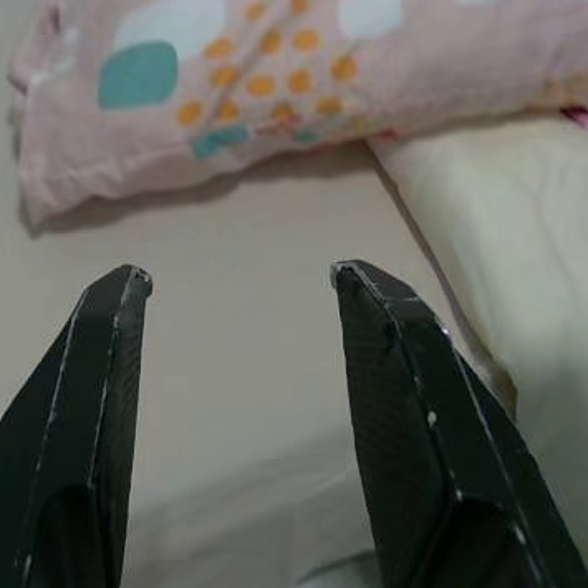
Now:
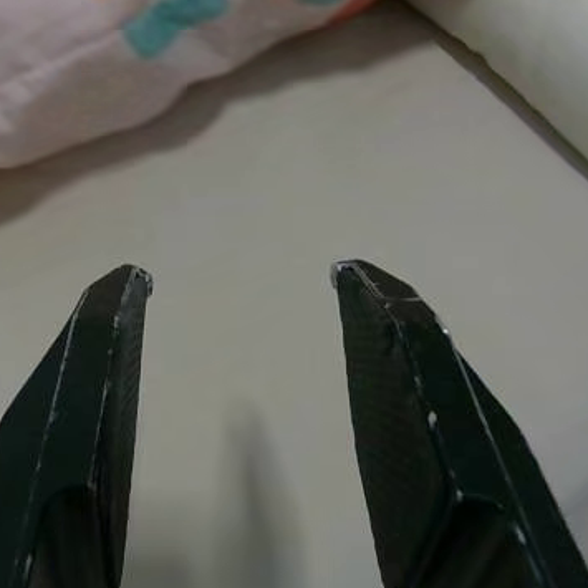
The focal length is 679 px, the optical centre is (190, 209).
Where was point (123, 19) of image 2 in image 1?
[192, 138]
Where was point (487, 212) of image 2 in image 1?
hidden
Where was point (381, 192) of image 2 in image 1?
[316, 252]
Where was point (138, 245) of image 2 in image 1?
[175, 254]
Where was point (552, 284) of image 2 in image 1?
hidden
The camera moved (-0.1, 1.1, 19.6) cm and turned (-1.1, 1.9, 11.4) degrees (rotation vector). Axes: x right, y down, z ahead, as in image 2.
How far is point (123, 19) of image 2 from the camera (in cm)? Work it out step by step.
In image 1: (192, 138)
Lens distortion: small
Without the rotation = (192, 138) rotated by (1.1, -1.9, -11.4) degrees = (154, 128)
Disparity in y = 128 − 19 = 109 px
Pixels from centre = 128 − 209 = -81 px
Depth = (focal length × move down − pixels from centre × move ahead) ÷ disparity = (679 × 1.1 − (-81) × 19.6) ÷ 109 = (746.9 − (-1587.6)) ÷ 109 = 2334.5 ÷ 109 = 21.4 cm
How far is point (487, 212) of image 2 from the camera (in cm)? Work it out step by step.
In image 1: hidden, so can't triangulate
Estimated depth ≈ 24.3 cm
